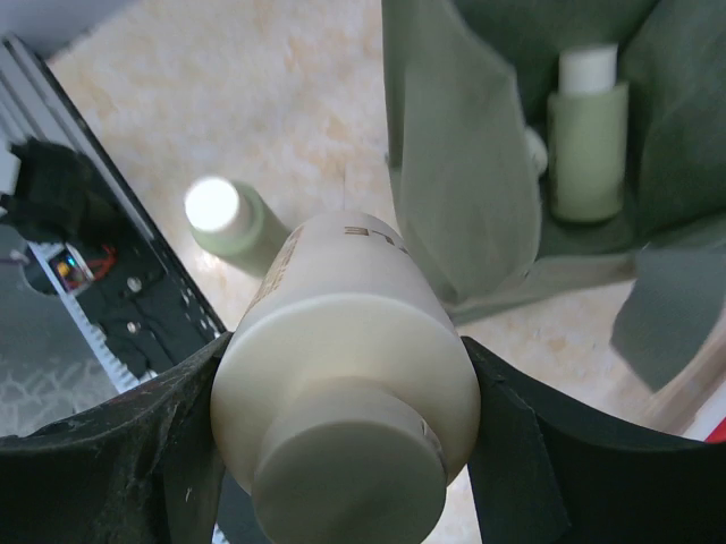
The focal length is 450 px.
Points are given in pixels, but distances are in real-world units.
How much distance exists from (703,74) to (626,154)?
0.419ft

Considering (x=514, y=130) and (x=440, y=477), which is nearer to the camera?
(x=440, y=477)

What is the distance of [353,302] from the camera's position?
0.345ft

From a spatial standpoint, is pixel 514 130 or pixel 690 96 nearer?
pixel 514 130

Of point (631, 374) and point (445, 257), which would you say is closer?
point (445, 257)

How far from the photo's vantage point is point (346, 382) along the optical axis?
0.102m

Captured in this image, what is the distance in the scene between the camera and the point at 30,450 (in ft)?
0.155

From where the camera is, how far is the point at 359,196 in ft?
1.699

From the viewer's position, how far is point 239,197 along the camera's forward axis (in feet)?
1.194

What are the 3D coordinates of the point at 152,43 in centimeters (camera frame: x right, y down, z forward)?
(-27.6, -30.5, 57.7)

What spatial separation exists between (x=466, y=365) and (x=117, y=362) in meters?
0.496

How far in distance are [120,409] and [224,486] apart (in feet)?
0.148

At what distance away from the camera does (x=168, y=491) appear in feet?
0.265

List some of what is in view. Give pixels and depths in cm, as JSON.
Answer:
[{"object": "round cream cap", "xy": [348, 482], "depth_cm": 9.2}]

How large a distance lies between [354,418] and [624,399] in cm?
47.1

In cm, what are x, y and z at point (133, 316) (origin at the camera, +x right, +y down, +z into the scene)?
(-26.1, 4.7, 50.3)

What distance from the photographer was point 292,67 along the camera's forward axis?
21.86 inches

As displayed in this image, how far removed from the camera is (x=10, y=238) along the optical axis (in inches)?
20.86
